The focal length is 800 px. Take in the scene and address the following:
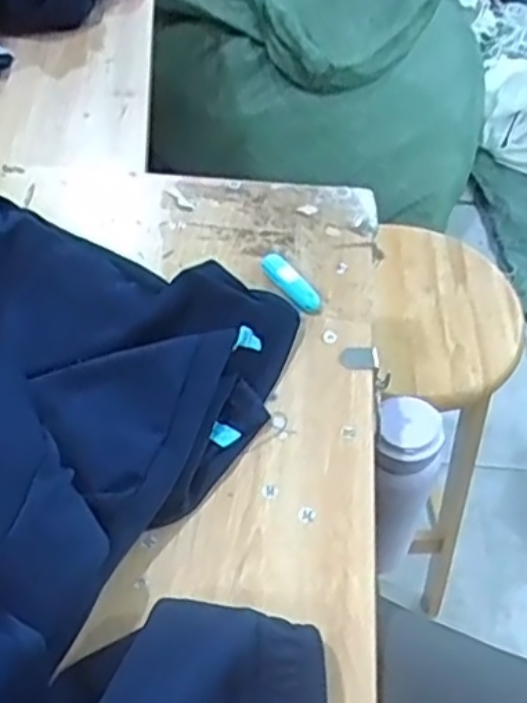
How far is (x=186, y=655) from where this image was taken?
0.428m

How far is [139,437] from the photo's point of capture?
1.719ft

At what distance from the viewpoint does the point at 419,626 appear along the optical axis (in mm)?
527

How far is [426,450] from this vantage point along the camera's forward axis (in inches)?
27.15

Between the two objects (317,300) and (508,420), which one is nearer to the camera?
(317,300)

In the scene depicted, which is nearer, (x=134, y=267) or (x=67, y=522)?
(x=67, y=522)

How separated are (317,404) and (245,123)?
1.085 metres

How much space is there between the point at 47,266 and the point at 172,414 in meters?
0.191

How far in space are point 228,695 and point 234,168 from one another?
4.334 feet

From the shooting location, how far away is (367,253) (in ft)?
2.338

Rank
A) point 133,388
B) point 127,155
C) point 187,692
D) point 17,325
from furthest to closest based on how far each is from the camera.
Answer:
point 127,155, point 17,325, point 133,388, point 187,692

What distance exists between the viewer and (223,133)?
62.41 inches

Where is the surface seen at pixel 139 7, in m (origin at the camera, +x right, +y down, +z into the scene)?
(-0.152, -0.409, 1.043)

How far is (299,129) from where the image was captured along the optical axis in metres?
1.606

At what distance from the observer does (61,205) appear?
0.733m

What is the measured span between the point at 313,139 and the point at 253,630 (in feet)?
4.302

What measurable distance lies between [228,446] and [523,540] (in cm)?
100.0

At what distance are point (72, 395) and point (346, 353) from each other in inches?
8.64

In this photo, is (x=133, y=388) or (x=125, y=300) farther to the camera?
(x=125, y=300)

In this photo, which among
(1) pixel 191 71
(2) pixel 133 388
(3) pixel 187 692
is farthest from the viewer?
(1) pixel 191 71

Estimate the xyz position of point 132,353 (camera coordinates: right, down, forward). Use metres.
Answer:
(-0.092, 0.002, 0.564)

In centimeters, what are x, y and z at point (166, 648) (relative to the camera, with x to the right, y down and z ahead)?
(-5.5, 16.8, 43.0)

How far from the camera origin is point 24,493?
0.427m
